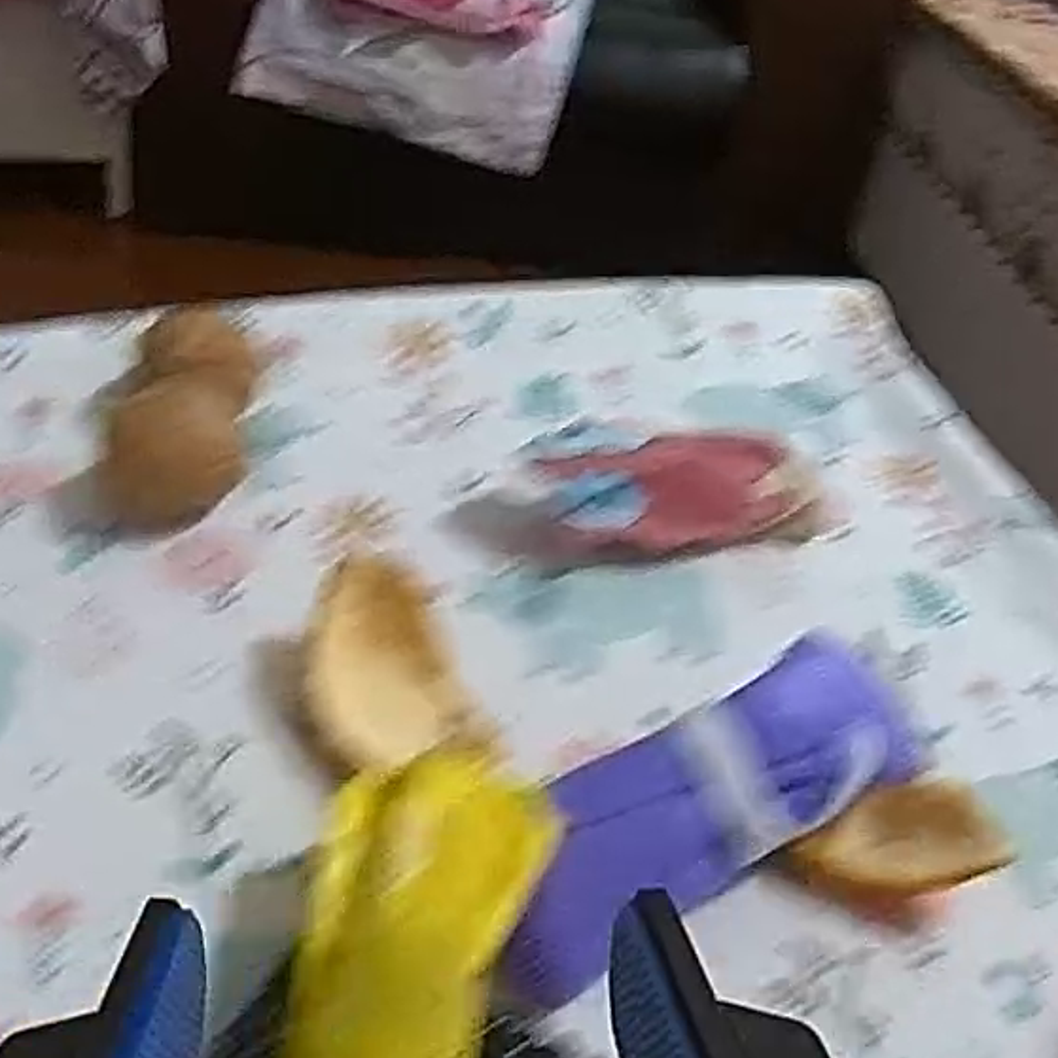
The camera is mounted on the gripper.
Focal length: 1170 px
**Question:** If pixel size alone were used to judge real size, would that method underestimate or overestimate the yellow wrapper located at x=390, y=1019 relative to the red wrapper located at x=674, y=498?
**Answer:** overestimate

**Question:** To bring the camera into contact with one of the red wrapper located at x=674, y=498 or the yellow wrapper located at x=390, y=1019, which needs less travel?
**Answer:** the yellow wrapper

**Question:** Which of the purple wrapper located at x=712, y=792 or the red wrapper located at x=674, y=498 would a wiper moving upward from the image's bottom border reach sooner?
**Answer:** the purple wrapper

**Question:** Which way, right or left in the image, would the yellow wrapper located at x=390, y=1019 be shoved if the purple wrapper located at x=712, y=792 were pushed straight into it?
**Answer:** left

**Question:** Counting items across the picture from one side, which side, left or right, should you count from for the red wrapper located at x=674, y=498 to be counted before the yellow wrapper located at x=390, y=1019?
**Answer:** right

